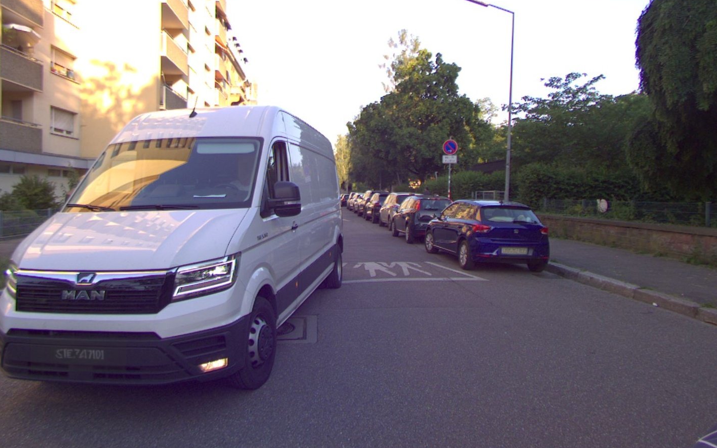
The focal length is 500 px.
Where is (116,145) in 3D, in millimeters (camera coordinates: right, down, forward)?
(-2435, -750, 4783)

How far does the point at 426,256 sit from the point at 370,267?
2.17 m

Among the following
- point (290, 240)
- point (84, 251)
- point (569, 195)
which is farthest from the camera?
point (569, 195)

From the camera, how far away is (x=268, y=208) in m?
4.31

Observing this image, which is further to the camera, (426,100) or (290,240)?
(426,100)

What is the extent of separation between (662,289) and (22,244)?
8.30 metres

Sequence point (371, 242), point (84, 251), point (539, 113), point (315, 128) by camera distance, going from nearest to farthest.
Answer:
point (84, 251), point (315, 128), point (371, 242), point (539, 113)

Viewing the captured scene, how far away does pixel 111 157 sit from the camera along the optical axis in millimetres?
4784

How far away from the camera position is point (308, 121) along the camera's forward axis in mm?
6895

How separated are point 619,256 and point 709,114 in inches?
156

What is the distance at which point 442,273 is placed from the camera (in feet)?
32.3

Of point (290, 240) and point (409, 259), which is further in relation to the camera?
point (409, 259)

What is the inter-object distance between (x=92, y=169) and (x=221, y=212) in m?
1.71

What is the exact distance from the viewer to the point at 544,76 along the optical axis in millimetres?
18945

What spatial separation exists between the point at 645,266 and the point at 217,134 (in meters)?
8.84

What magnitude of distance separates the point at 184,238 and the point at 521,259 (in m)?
8.16

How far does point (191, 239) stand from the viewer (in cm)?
349

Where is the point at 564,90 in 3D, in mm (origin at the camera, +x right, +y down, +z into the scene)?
(7758, -4881, 19523)

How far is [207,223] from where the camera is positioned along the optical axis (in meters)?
3.67

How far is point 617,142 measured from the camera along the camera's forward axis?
2032 cm

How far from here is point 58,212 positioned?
3998mm

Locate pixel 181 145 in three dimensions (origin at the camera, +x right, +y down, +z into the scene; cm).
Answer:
(-166, -70, 452)

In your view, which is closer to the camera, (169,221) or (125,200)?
(169,221)
